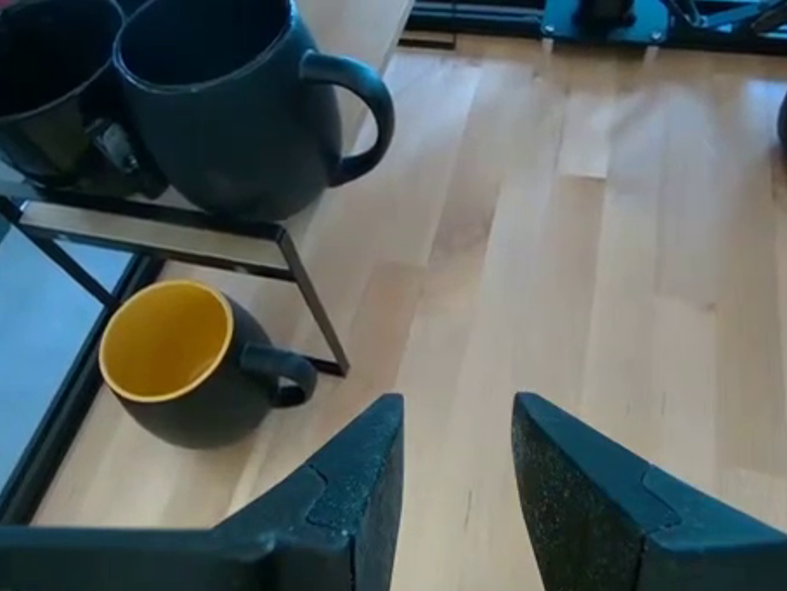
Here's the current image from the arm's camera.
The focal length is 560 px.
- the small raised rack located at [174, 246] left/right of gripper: Left
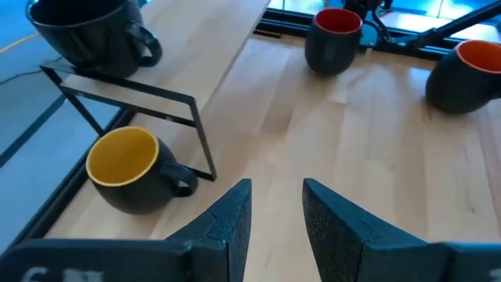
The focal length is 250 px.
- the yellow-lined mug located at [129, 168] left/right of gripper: Left
